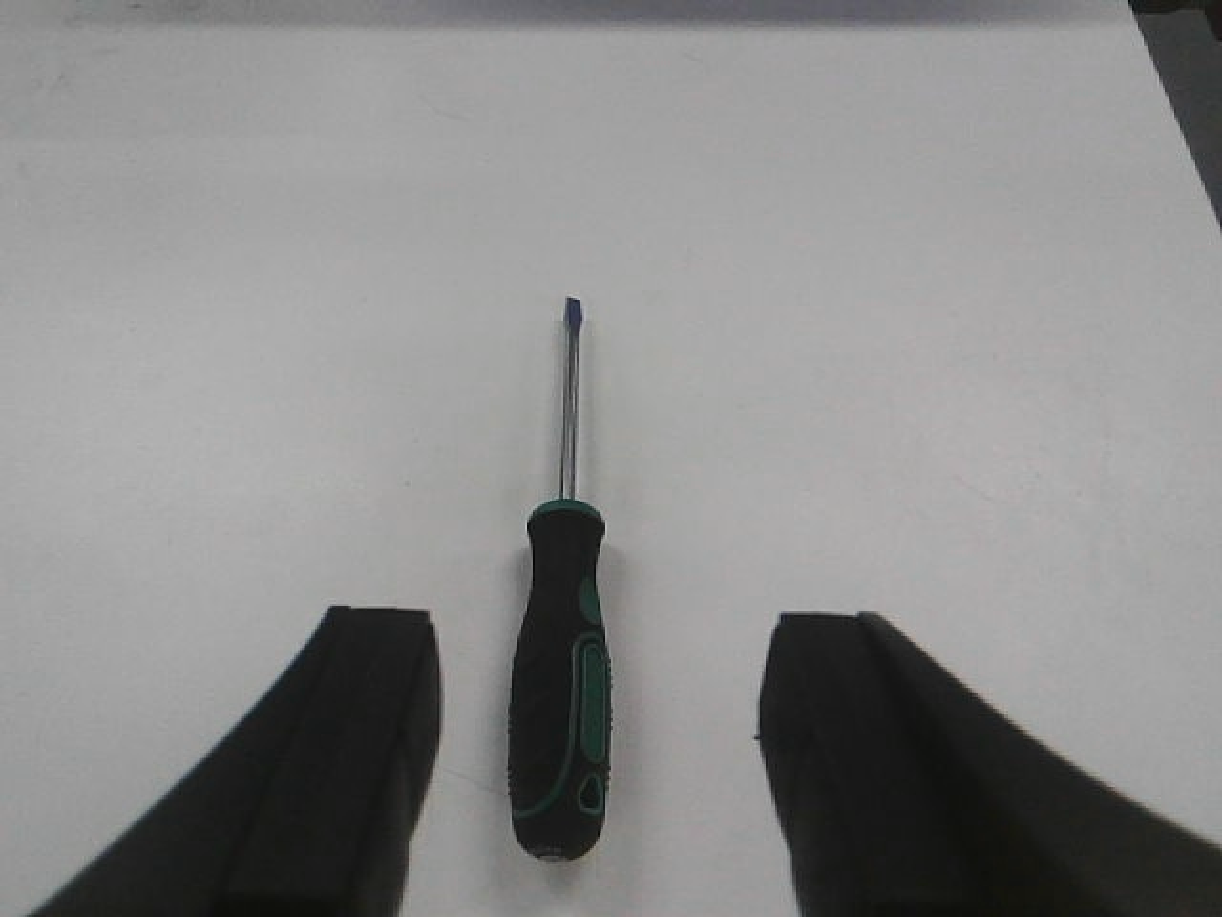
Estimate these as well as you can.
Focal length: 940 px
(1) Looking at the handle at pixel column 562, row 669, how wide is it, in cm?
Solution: 2.9 cm
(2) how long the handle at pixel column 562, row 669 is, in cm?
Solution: 10.9 cm
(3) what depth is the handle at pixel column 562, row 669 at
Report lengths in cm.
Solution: 28.2 cm
